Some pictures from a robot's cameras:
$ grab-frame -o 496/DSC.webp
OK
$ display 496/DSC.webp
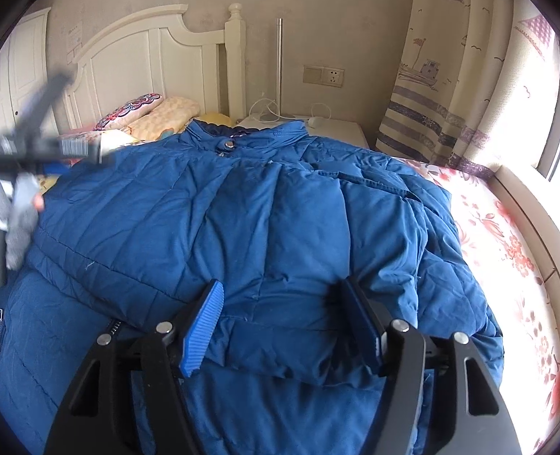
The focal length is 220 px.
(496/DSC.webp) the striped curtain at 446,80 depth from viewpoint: 42.0 cm
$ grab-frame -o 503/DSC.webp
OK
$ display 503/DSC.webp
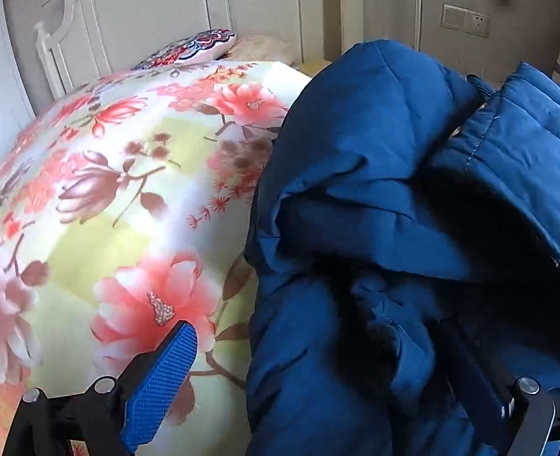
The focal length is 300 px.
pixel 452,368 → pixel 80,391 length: 17.5 cm
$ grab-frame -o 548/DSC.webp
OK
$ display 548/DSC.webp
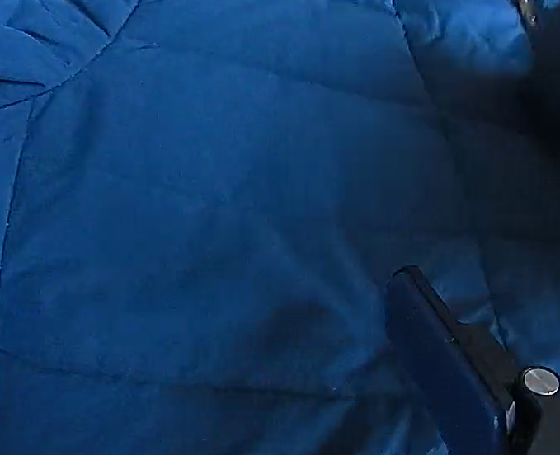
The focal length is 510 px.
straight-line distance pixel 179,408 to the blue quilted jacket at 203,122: 8.3 cm
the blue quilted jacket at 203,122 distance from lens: 14.9 cm
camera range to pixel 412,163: 16.8 cm
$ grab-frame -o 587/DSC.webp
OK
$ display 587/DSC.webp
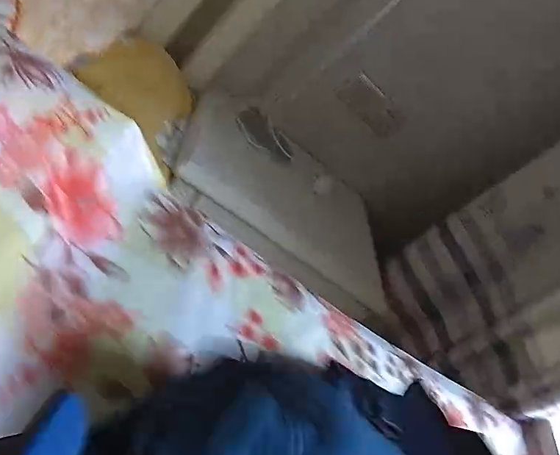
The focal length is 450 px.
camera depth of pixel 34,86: 28.6 cm
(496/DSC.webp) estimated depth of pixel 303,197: 14.3 cm
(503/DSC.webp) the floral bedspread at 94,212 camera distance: 17.1 cm
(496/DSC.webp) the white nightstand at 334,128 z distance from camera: 83.1 cm
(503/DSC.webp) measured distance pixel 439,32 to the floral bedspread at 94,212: 107.4 cm
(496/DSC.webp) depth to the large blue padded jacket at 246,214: 13.9 cm
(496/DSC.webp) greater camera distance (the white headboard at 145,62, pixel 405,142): the white headboard at 145,62
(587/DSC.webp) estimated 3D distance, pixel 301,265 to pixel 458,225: 42.5 cm
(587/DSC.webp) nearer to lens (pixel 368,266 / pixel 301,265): pixel 301,265
